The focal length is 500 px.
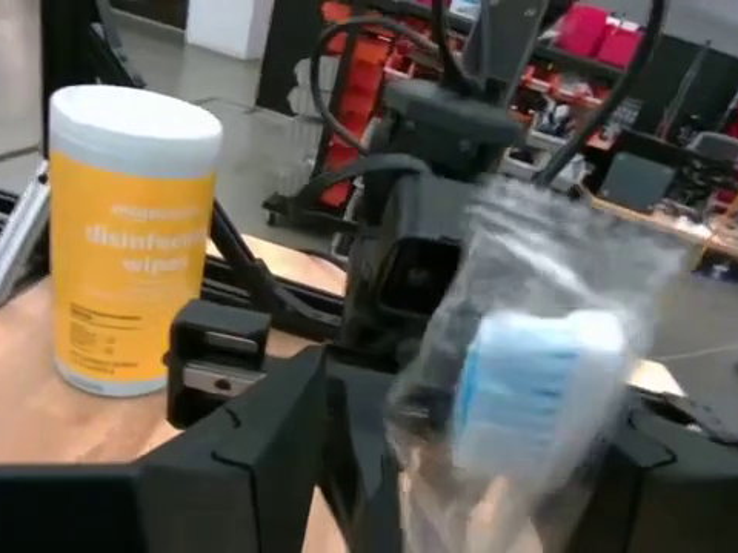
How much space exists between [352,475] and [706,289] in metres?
4.370

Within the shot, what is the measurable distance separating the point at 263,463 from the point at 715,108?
508.0cm

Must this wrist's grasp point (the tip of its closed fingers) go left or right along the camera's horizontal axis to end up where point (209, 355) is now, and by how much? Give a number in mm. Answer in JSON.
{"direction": "left", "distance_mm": 69}

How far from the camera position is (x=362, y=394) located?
16.4cm

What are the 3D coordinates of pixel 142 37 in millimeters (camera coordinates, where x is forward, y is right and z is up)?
(4855, -2244, 2364)

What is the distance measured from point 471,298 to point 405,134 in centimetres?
15.9

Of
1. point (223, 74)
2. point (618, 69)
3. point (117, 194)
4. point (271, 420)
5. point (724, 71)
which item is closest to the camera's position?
point (271, 420)

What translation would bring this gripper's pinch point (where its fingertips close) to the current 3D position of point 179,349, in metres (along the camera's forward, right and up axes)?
(0.071, -0.078, -0.007)

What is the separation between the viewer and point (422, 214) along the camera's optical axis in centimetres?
17.0

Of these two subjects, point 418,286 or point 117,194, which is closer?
point 418,286

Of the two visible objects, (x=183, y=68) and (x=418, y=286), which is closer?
(x=418, y=286)

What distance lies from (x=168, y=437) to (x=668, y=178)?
6.739 ft

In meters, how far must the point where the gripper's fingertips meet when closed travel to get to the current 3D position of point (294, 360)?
0.027

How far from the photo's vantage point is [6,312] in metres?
0.428

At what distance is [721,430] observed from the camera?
1.762 feet

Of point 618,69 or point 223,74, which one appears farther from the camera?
point 223,74

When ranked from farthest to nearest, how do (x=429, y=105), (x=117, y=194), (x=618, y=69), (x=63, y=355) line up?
1. (x=618, y=69)
2. (x=63, y=355)
3. (x=117, y=194)
4. (x=429, y=105)

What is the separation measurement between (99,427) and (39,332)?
0.124m

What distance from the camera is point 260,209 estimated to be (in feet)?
9.150

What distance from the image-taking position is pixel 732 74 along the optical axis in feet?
13.028

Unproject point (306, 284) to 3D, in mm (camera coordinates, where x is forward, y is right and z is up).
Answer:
(603, -76, -10)

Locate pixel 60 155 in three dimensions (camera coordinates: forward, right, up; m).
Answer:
(0.300, -0.189, 0.074)

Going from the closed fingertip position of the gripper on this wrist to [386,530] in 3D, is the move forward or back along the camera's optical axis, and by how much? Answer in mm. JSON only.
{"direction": "forward", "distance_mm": 27}

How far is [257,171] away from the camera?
3.297 m

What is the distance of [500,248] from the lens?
7.7 centimetres

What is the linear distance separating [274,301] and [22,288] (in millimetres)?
236

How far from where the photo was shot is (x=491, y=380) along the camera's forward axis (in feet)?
0.234
